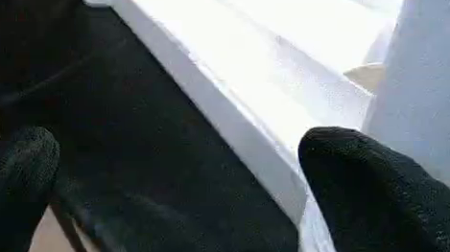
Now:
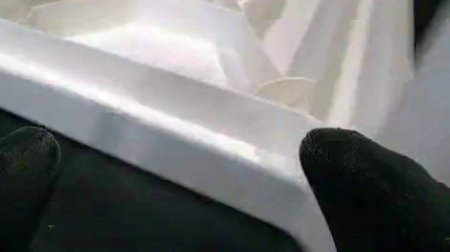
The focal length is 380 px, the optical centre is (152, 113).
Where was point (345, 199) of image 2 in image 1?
on the gripper
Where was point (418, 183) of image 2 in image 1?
on the gripper
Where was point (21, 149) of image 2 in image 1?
on the gripper
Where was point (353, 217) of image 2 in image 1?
on the gripper
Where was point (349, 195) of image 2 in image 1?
on the gripper
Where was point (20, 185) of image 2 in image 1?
on the gripper
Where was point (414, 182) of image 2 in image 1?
on the gripper
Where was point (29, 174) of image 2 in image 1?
on the gripper
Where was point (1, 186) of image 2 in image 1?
on the gripper
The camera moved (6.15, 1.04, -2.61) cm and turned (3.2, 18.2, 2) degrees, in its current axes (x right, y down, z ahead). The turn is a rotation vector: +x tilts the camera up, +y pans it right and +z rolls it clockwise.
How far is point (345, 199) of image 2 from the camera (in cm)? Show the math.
Match in image 1: it moves with the camera, so can't triangulate
Depth by eye ≈ 7.7 cm
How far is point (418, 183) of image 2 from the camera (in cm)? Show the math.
Match in image 1: it moves with the camera, so can't triangulate
Depth by eye ≈ 6.9 cm
